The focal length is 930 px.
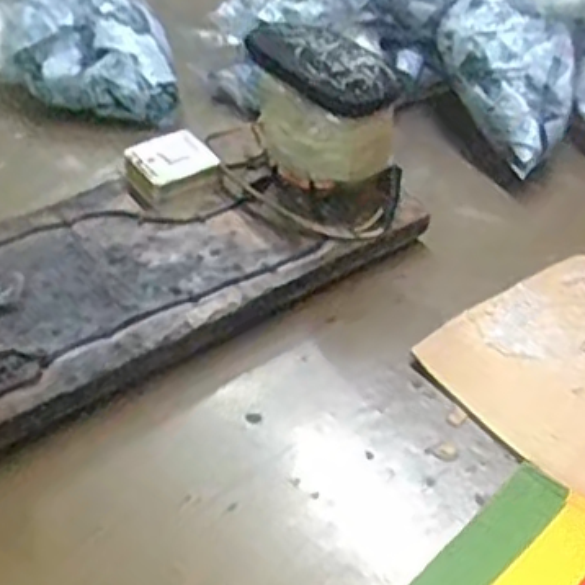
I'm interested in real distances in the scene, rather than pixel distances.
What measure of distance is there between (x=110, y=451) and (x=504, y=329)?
0.231 m

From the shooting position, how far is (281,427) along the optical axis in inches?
19.94

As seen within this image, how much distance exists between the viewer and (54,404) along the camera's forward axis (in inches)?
19.18

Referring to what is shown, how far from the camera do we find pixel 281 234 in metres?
0.586

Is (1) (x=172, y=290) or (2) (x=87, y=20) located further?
(2) (x=87, y=20)

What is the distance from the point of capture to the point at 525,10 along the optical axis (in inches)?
27.38

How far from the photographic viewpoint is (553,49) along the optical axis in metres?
0.679

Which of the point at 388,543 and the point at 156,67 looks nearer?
the point at 388,543

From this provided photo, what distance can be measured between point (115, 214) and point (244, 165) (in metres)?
0.091

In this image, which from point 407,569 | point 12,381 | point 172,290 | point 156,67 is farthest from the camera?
point 156,67

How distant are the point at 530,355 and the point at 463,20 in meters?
0.288

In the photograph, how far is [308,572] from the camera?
437 mm

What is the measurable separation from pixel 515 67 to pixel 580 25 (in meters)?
0.090

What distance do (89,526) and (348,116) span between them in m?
0.262

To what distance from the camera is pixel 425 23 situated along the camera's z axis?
0.728 metres

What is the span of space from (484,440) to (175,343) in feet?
0.575

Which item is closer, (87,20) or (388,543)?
(388,543)

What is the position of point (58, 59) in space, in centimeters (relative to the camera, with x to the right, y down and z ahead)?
(-17.3, -17.4, 72.8)

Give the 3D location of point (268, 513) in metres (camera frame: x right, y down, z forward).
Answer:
(-0.011, 0.109, 0.464)

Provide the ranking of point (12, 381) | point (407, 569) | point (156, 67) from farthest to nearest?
point (156, 67), point (12, 381), point (407, 569)

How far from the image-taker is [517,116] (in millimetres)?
652

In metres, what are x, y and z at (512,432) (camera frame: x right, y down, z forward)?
(0.119, 0.076, 0.493)

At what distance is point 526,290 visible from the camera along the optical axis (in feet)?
1.865
